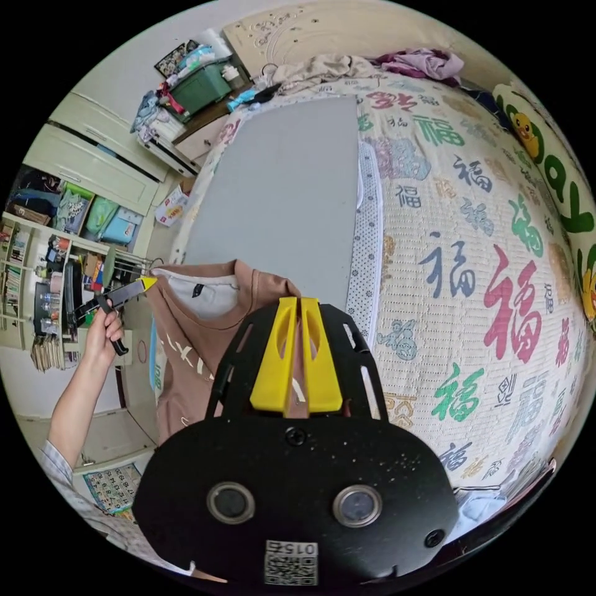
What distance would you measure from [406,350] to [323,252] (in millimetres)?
261

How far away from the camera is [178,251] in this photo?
565 millimetres

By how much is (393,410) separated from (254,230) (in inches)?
20.91

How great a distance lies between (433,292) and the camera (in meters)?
0.288

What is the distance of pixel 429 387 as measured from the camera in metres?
0.267

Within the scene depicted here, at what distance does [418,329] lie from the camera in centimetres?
29.2

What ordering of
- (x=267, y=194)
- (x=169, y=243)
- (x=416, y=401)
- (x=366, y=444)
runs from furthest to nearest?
(x=169, y=243) > (x=267, y=194) > (x=416, y=401) > (x=366, y=444)

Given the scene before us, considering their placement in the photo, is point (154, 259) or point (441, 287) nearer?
point (441, 287)

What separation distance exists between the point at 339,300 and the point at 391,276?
118 mm

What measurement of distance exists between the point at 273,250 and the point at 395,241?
0.907ft

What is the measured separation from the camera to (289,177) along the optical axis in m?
0.418

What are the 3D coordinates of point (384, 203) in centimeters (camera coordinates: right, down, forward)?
(19.7, -23.1, 34.1)

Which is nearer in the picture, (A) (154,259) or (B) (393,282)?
(B) (393,282)

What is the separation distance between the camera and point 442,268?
28.5 centimetres

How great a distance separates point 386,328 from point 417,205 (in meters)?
0.292

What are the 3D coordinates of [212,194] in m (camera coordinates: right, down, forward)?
(-0.319, -0.399, 0.526)

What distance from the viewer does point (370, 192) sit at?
0.348 metres

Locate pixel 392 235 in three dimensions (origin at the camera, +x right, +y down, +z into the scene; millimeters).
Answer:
(199, -145, 328)

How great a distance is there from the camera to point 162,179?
157.1 cm

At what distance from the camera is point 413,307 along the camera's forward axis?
0.984 ft

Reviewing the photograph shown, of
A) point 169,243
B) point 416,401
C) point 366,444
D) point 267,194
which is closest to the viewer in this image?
point 366,444

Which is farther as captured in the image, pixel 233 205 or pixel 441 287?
pixel 233 205

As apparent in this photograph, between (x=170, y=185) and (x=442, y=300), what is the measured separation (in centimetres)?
297.2
